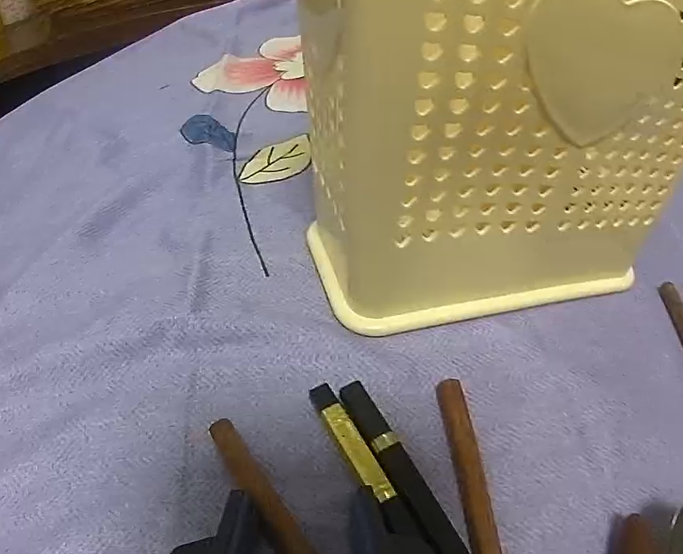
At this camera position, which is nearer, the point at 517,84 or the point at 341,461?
the point at 517,84

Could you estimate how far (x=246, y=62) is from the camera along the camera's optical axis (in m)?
0.34

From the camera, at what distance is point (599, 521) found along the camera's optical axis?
117mm

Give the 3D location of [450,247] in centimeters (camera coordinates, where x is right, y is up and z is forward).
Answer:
(3.3, 1.0, 14.6)

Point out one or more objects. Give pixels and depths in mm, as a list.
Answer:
- cream perforated utensil holder [509, 81]: 106 mm
- brown chopstick [292, 539]: 109 mm
- purple flowered tablecloth [44, 339]: 156 mm

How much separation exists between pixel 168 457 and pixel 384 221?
0.09 m

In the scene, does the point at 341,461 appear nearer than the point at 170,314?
Yes

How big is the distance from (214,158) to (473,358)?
0.16m

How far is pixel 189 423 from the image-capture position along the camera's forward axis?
0.444 feet

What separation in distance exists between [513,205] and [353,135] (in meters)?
0.06

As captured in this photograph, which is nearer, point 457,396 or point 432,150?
point 432,150

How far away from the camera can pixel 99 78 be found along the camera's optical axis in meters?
0.34

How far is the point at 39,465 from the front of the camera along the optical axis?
0.398ft

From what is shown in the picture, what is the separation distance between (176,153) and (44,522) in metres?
0.19

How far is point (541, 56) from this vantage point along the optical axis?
0.334 feet

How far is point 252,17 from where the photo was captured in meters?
0.41

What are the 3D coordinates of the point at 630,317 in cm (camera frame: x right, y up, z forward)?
(11.7, -1.1, 17.5)

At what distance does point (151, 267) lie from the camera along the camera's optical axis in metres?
0.18
